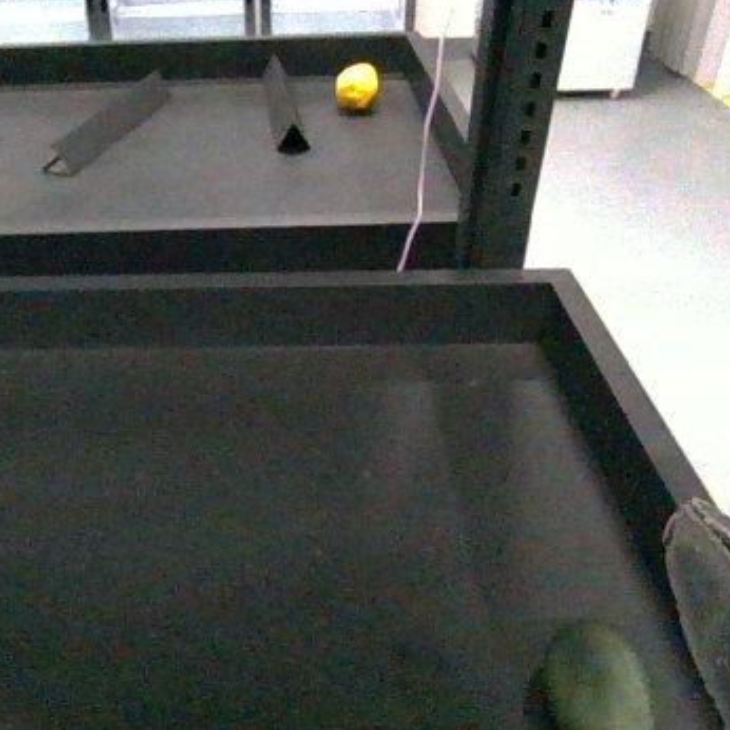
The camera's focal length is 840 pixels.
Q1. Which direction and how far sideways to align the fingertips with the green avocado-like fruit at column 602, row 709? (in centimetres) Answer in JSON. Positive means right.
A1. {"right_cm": 18.2}

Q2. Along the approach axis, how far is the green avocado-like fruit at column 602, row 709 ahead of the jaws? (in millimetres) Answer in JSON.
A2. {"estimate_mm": 218}

